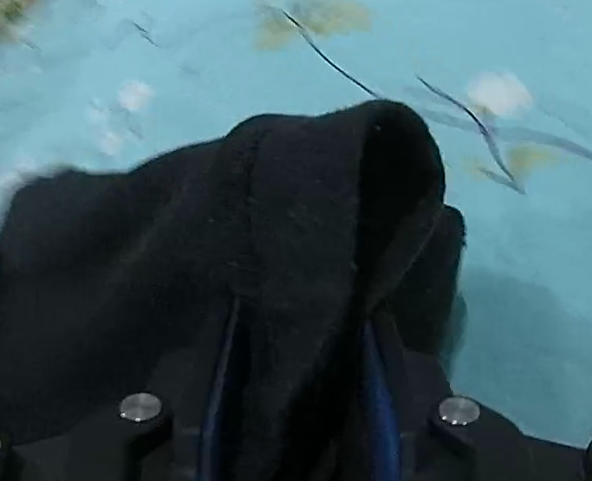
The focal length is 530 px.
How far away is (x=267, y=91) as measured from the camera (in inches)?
11.70

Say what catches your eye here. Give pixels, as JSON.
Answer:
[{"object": "pants", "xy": [232, 232]}]

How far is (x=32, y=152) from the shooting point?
394 millimetres

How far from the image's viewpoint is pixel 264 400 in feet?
0.355

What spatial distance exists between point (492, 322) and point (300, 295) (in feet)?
0.295

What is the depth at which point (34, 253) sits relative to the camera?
0.214 metres

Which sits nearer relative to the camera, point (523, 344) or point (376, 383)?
point (376, 383)

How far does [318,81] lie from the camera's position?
0.283 meters

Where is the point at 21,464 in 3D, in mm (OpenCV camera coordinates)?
(-44, 37, 73)

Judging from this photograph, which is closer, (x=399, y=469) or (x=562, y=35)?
(x=399, y=469)

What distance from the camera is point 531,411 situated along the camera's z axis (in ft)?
0.485

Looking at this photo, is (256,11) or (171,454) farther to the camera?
(256,11)

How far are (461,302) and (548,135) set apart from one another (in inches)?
3.08

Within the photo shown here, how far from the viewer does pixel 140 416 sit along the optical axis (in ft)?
0.259

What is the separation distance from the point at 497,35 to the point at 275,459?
0.749ft

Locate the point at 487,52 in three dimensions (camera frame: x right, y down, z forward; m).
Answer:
(0.095, -0.091, 0.240)

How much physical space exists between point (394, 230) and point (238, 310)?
0.129 ft

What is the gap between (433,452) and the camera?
76mm
